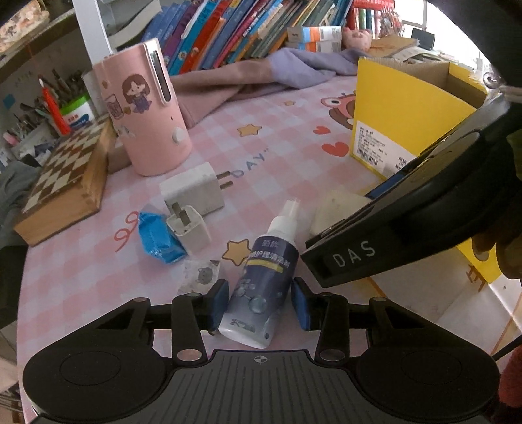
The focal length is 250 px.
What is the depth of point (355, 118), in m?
0.232
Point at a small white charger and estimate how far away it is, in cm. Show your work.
Pixel: (191, 228)
Edges: (174, 236), (201, 216)
Apparent span = √((201 − 174)² + (236 − 216)²) = 34 px
Real span ≈ 2.7 cm
Depth = focal length × real span / apparent span = 250 × 2.7 / 34 = 19.9 cm
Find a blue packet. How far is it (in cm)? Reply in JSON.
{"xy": [158, 239], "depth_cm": 18.4}
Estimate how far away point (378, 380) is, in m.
0.047
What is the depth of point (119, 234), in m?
0.232
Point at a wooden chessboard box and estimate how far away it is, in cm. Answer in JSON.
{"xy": [65, 182], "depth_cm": 23.3}
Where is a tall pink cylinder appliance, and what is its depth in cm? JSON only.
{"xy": [146, 110], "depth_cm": 22.4}
